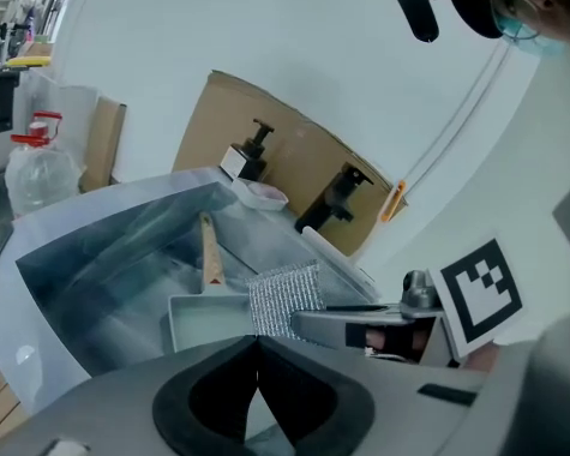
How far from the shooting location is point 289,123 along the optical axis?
418mm

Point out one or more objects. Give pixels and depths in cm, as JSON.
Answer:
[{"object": "pan", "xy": [202, 324], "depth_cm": 23.3}]

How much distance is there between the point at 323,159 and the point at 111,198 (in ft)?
1.377

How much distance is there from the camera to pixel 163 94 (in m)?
0.450

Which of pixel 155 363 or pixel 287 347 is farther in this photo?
pixel 287 347

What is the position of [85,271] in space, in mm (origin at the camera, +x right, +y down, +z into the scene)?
(-230, 46, 131)

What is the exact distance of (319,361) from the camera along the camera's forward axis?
0.226 feet

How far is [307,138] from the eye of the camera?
42.1 centimetres

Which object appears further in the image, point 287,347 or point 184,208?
point 184,208

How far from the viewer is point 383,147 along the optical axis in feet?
1.348

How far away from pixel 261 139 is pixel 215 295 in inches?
12.72

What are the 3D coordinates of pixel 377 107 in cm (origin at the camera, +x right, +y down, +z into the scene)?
(22.5, -28.5, 38.4)

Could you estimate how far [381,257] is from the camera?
19.28 inches

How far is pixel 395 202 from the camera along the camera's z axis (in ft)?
1.310

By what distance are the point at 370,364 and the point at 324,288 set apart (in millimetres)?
327

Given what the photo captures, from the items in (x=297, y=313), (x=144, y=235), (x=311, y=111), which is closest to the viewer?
(x=297, y=313)

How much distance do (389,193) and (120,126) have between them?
96.5 centimetres

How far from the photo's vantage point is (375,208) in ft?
1.434
